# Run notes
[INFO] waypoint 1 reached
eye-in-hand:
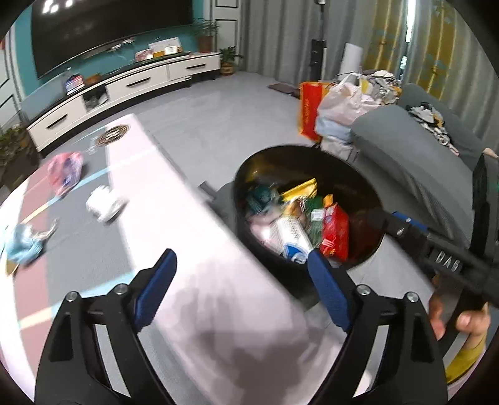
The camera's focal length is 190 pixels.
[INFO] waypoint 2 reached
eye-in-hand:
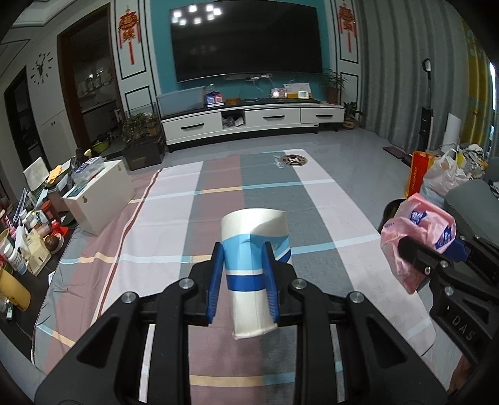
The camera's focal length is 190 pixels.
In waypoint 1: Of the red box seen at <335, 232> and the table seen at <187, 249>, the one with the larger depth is the red box.
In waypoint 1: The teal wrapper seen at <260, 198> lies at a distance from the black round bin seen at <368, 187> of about 7.2 inches.
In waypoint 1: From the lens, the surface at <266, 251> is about 7.3 inches away.
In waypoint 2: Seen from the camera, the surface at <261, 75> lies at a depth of 71.1 inches.
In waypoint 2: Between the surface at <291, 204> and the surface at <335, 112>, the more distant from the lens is the surface at <335, 112>.
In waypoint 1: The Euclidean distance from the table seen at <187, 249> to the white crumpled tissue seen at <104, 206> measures 5.0 inches.
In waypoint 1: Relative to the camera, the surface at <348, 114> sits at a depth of 27.9 inches.
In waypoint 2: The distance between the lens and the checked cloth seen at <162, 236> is 14.7 inches.
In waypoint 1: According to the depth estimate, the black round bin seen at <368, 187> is 10.3 inches from the camera.
